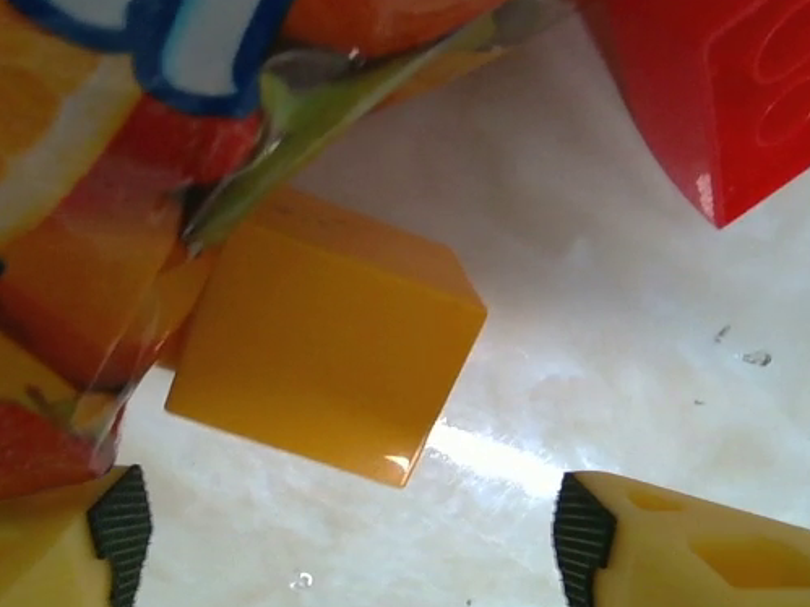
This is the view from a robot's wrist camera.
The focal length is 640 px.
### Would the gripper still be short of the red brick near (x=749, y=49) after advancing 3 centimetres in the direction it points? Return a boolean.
False

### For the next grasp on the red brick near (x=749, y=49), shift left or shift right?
Pretty sure it's right.

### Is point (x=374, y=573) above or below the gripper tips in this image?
In the image, point (x=374, y=573) is below the gripper tips.

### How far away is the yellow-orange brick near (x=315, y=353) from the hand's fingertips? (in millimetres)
About 23 millimetres from the yellow-orange brick near (x=315, y=353).

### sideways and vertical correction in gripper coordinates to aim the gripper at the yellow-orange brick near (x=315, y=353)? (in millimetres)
The gripper should go 5 millimetres left and 21 millimetres up.

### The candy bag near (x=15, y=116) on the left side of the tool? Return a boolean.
True

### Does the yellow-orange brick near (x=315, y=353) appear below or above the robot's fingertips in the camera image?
In the camera image, the yellow-orange brick near (x=315, y=353) is above the robot's fingertips.

